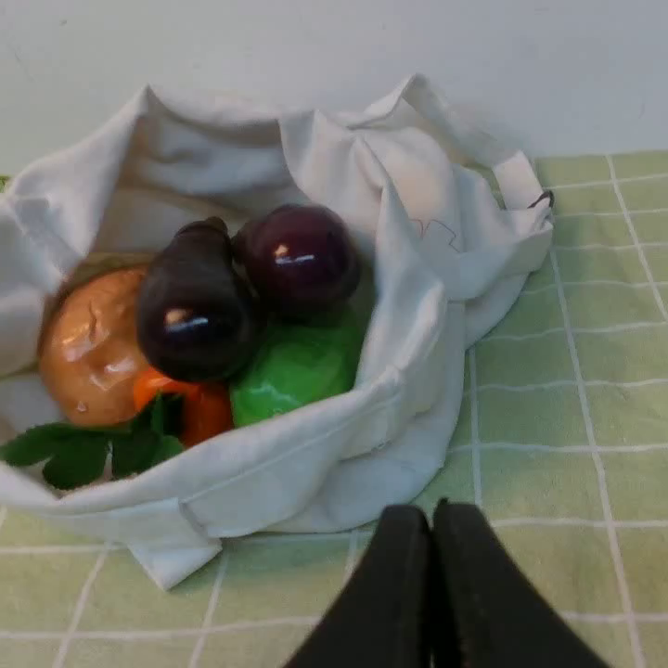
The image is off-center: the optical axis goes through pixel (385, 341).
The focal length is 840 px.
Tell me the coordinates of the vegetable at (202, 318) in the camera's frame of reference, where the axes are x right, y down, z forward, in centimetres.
-6.4, -0.9, 29.3

